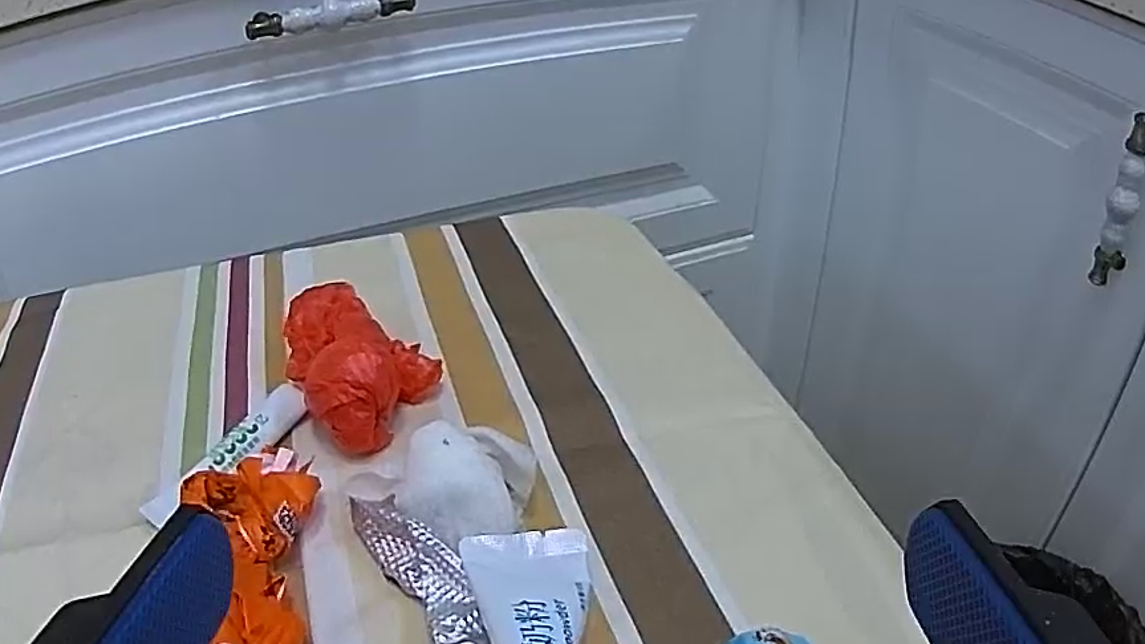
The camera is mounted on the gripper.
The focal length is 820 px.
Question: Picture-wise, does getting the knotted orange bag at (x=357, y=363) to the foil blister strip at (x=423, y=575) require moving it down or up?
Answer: down

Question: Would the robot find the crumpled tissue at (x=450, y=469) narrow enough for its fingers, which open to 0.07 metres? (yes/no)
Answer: yes

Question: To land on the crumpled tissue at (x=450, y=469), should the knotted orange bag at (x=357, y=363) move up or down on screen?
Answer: down

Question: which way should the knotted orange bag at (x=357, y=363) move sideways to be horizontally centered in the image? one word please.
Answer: right

